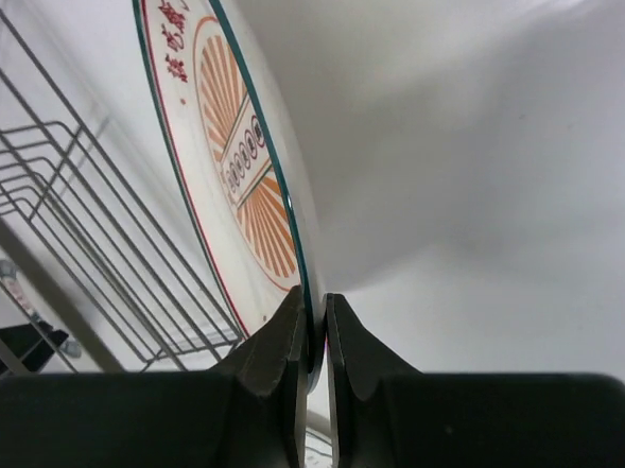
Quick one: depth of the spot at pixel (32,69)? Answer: 330 millimeters
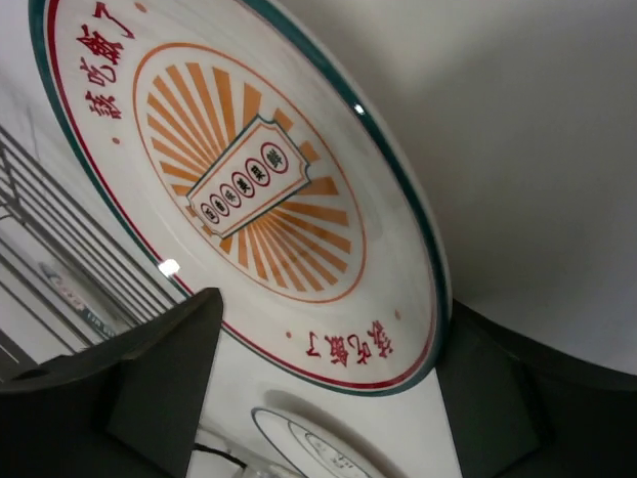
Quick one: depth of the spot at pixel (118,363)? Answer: 81 millimeters
